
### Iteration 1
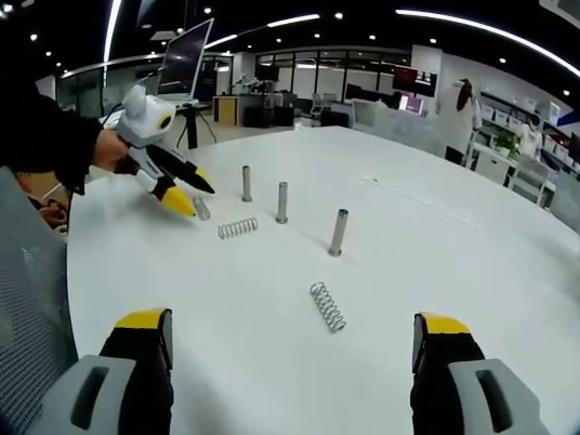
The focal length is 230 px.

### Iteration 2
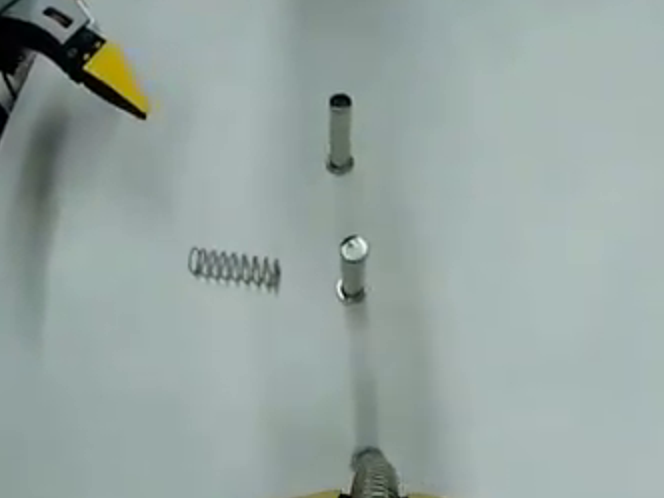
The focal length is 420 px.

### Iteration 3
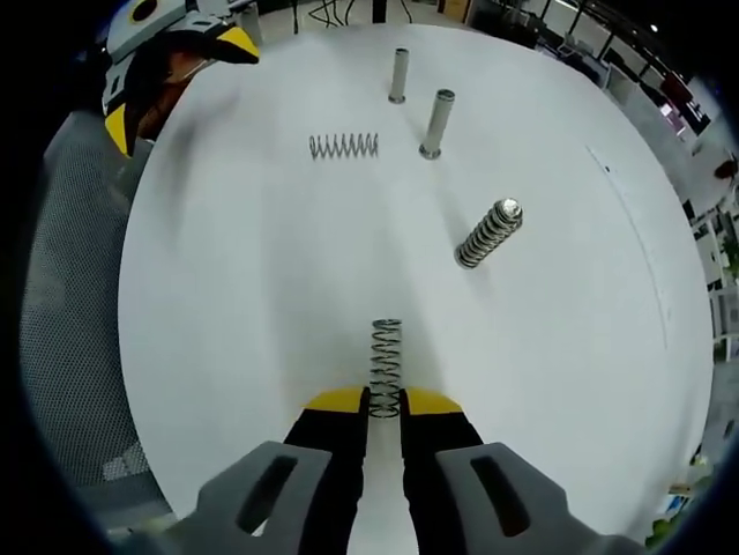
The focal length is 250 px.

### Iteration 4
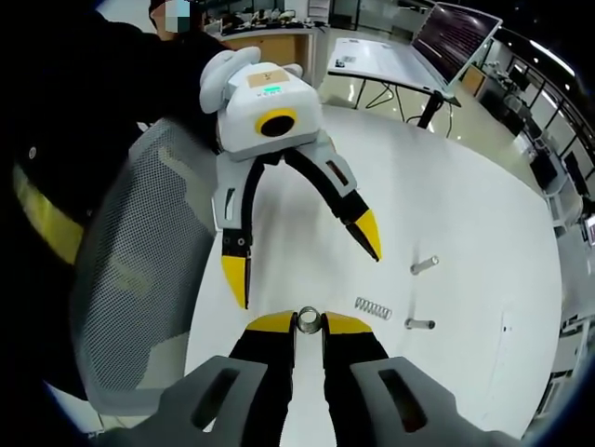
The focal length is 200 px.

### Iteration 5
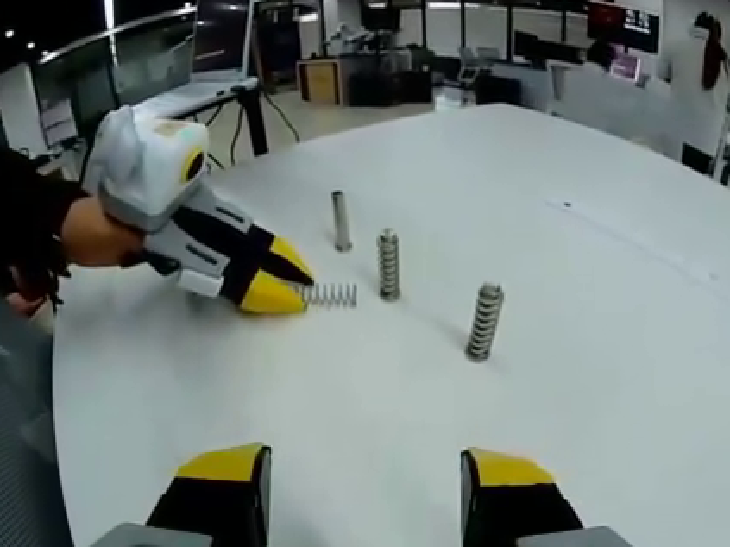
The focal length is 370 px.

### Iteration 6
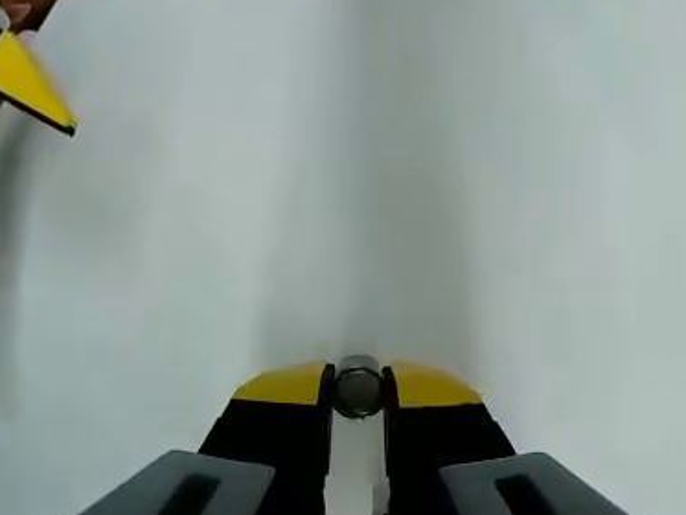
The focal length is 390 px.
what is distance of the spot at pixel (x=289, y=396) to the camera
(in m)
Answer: 0.09 metres
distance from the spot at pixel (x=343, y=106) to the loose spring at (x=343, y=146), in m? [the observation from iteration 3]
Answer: 0.06 metres
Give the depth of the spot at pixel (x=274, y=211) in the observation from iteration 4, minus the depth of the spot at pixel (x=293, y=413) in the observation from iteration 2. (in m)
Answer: 0.10 metres
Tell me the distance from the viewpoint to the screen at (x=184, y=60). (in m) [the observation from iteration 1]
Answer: 0.50 metres
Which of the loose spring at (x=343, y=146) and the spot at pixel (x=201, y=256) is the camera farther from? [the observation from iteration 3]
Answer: the loose spring at (x=343, y=146)
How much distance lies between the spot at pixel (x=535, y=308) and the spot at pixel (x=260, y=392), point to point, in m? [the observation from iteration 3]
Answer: 0.18 metres
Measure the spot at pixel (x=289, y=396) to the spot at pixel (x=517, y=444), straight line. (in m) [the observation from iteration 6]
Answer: 0.11 metres
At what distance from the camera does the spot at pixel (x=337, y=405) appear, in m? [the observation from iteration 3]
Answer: 0.09 metres
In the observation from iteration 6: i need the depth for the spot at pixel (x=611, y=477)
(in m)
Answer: 0.13 metres
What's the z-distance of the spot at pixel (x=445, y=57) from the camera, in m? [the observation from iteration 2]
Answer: 0.30 metres
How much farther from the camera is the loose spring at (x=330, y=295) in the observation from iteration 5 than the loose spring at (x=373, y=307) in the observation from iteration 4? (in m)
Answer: 0.06 metres
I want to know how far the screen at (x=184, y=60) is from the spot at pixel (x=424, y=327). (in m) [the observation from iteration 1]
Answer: 0.75 metres
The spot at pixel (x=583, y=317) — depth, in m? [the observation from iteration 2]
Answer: 0.22 metres
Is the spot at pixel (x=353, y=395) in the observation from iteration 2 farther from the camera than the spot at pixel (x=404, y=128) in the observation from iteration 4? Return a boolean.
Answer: false
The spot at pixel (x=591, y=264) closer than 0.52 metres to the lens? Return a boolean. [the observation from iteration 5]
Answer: true
